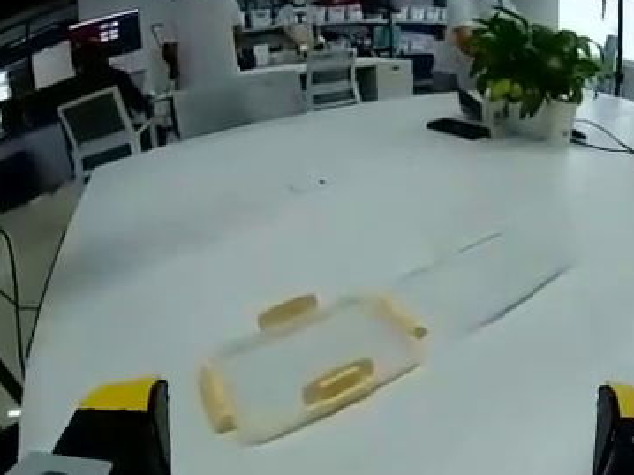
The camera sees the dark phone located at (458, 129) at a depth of 33.4 in.
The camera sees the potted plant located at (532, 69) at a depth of 27.4 in.
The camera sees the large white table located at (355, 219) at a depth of 20.8 in.
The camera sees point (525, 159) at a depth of 26.5 in.
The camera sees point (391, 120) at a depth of 39.6 in.
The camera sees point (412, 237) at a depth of 18.5 in.
